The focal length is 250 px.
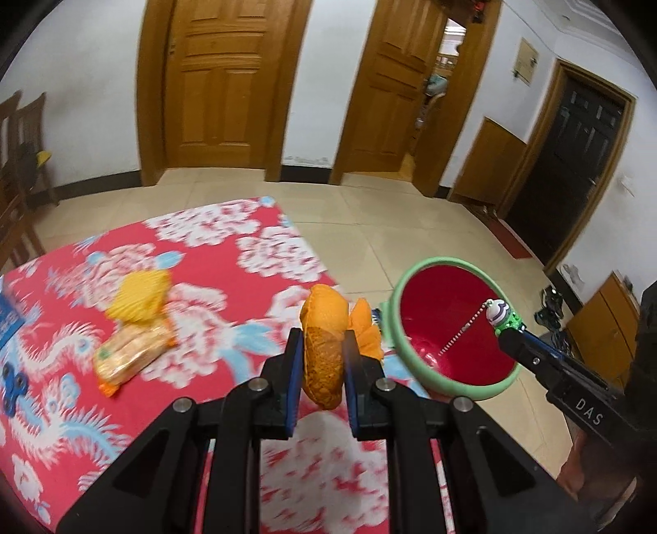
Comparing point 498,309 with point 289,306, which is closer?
point 498,309

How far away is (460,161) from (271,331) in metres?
2.24

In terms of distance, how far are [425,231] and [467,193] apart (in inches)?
38.06

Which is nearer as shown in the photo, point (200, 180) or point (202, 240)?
point (202, 240)

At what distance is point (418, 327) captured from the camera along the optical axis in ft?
1.77

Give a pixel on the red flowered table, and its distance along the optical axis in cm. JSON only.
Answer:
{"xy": [230, 230], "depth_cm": 33.9}

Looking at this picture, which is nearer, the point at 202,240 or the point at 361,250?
the point at 202,240

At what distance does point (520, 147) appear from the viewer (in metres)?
1.69

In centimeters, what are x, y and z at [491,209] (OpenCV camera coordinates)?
(170.7, -63.8, 215.5)

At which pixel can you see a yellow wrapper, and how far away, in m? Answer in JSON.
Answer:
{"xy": [142, 298], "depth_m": 0.197}

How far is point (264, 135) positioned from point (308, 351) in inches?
70.68

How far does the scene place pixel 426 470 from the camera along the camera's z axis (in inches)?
1.57

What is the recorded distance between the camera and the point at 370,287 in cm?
111.3

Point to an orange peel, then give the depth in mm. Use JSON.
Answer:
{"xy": [325, 329], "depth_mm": 109}

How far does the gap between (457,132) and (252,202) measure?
1932 mm

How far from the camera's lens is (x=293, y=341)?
0.335 feet

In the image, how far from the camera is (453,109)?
1511 mm

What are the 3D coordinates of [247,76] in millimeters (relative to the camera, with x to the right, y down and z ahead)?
(-504, -1259, 1216)

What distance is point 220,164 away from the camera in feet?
5.39

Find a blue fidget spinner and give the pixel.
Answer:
(12, 380)

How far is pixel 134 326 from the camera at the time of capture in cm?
18.5
